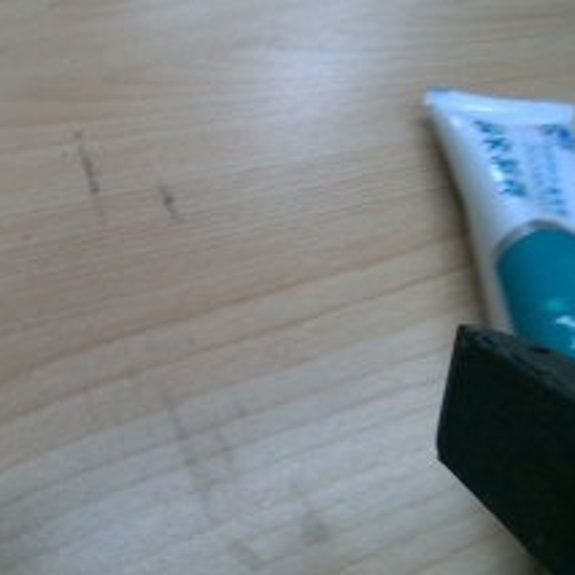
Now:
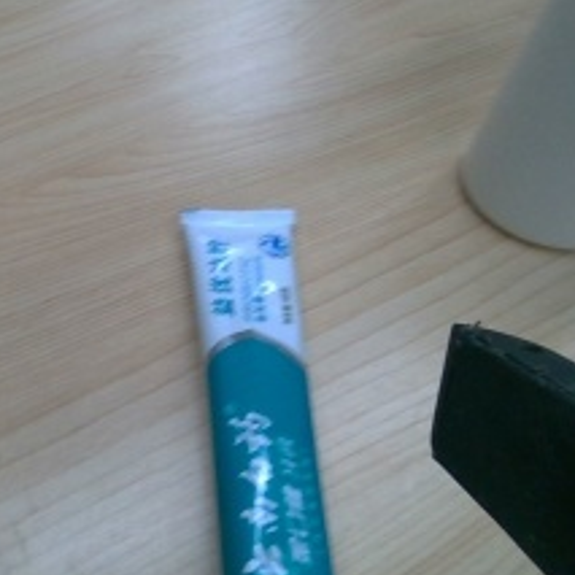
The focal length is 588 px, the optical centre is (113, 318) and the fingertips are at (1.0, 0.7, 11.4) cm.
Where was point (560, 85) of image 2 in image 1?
out of view
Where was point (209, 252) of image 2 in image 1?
[479, 131]
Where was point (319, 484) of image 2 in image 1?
out of view
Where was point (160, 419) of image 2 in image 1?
[410, 325]
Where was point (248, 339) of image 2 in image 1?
[554, 230]
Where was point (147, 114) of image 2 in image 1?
out of view
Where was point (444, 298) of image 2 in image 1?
out of view
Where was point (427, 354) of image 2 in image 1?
out of view
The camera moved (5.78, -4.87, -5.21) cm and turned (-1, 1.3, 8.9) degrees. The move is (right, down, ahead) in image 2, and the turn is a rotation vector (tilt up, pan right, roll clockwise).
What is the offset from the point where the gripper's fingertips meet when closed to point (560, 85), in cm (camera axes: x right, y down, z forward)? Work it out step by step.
Same point in image 1: out of view, so can't triangulate
Estimated depth ≈ 18.8 cm
Right of the camera ≈ 14.4 cm
Down from the camera ≈ -7.6 cm
From the fingertips = (right, down, depth) - fingertips = (14.4, -7.6, 18.8) - (1.0, 0.7, 11.4) = (13.4, -8.3, 7.4) cm
Would the fingertips close on that exact spot? no
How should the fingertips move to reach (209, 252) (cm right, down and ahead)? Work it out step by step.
Same point in image 1: (479, 131)
Lens distortion: small
With the camera's turn undone = (479, 131) rotated by (1, -1.3, -8.9) degrees = (429, 69)
Parallax in x = 429 - 209 = 220 px
Pixels from centre = 429 - 113 = 316 px
Depth = (focal length * move right - pixels from centre * move ahead) / parallax = (588 * 5.78 - 316 * (-5.21)) / 220 = (3398.64 - (-1646.36)) / 220 = 5045 / 220 = 22.9 cm
Right of the camera = (x - centre x) * depth / focal length = (209 - 113) * 22.9 / 588 = 3.7 cm
Down from the camera = (y - centre y) * depth / focal length = (252 - 318) * 22.9 / 588 = -2.6 cm
From the fingertips = (right, down, depth) - fingertips = (3.7, -2.6, 22.9) - (1.0, 0.7, 11.4) = (2.7, -3.3, 11.5) cm
Would the fingertips close on that exact spot? no
